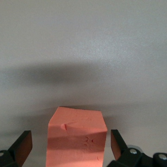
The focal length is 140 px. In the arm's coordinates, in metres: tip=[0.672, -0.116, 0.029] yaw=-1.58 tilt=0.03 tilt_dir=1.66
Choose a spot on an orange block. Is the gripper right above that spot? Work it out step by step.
Orange block: at (77, 136)
Spot straight below the gripper: (71, 133)
Gap right in the picture ~ 0.008 m
Gap up in the picture ~ 0.007 m, ignoring height (the point only appears below the landing spot because of the viewpoint)
Picture right, in the arm's axes = (cos(yaw), sin(yaw)) = (cos(-1.58), sin(-1.58)) = (-0.009, -1.000)
Picture up, in the arm's axes = (-sin(yaw), cos(yaw)) = (1.000, -0.009)
Move = gap right * picture right + gap up * picture up = 0.008 * (-0.009, -1.000) + 0.007 * (1.000, -0.009) = (0.007, -0.008) m
New position = tip + move = (0.672, -0.116) + (0.007, -0.008) = (0.679, -0.124) m
Length of the move = sqrt(0.007**2 + (-0.008)**2) = 0.011 m
Lined up (within 0.02 m)? 0.011 < 0.02, so yes
